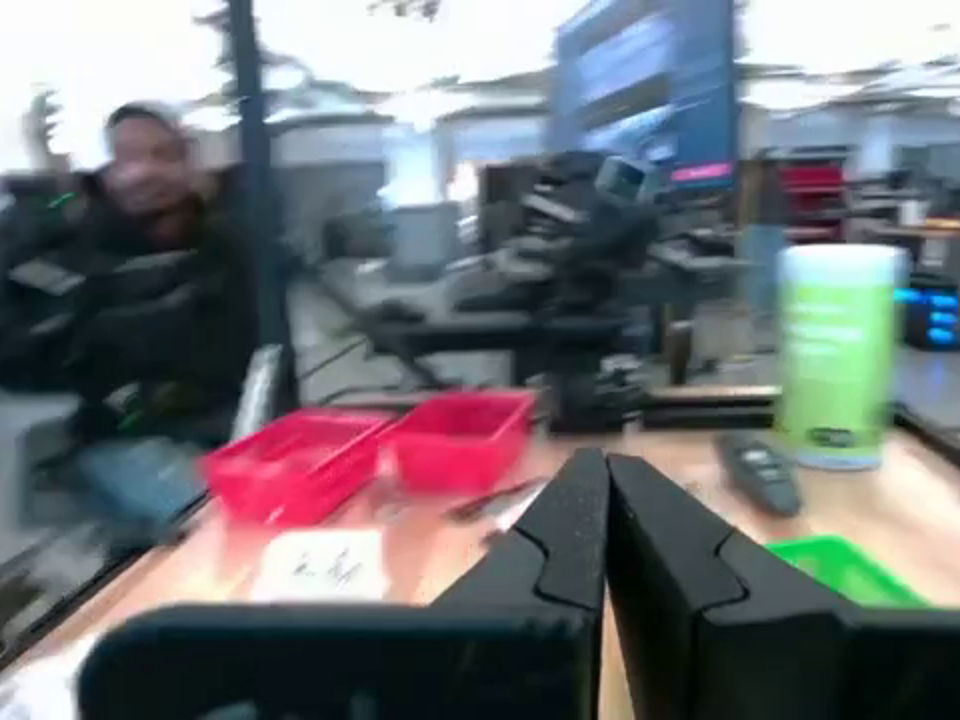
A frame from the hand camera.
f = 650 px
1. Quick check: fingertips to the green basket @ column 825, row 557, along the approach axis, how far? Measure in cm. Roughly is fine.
23 centimeters
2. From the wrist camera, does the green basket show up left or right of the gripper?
Right
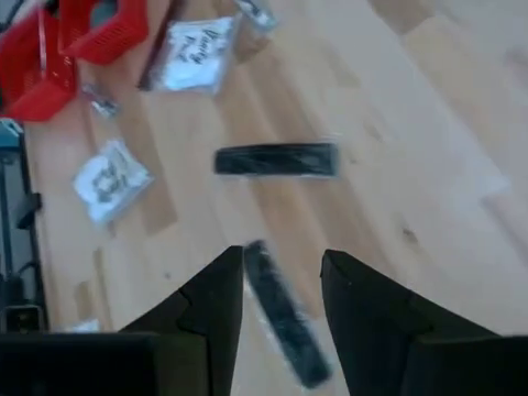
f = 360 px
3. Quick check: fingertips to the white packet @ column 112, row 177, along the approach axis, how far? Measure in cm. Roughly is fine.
30 centimeters
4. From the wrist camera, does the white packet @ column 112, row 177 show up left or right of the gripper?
Left
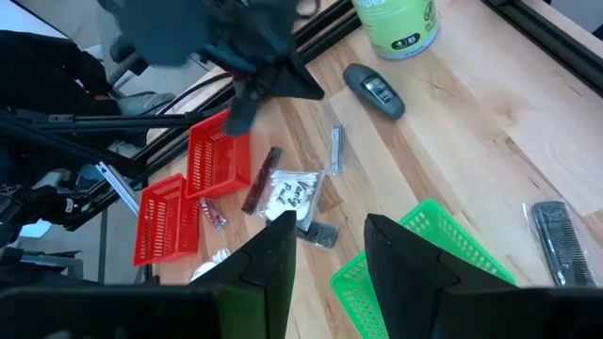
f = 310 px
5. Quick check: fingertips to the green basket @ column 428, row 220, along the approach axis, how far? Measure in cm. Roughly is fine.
22 centimeters
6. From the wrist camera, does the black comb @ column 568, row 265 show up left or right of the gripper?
Right
